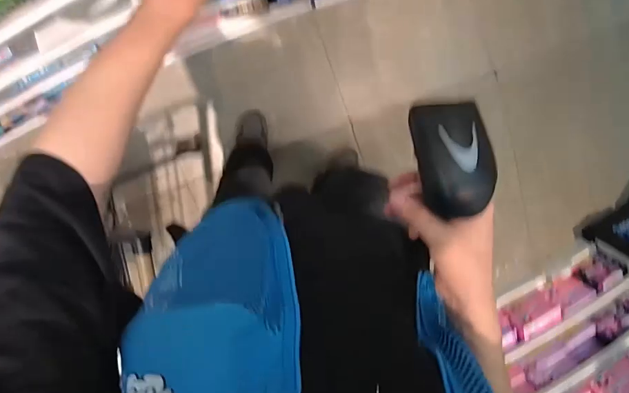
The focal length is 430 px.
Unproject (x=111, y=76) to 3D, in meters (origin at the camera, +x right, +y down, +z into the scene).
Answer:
(-0.164, -0.096, 0.308)

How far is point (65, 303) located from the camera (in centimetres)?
23.3

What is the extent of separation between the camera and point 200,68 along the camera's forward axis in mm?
1324

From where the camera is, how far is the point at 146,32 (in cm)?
32.4

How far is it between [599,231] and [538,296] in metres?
0.48

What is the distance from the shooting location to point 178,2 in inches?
13.41

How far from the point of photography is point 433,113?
331 millimetres

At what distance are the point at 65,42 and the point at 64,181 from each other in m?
0.68

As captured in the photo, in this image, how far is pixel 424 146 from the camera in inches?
12.92

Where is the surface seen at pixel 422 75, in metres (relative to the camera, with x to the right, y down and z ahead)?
(0.392, -0.423, 1.450)

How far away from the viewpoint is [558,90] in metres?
1.57

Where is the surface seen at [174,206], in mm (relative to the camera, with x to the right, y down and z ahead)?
(-500, 39, 1473)

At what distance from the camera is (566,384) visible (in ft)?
3.76

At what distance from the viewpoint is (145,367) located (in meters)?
0.22
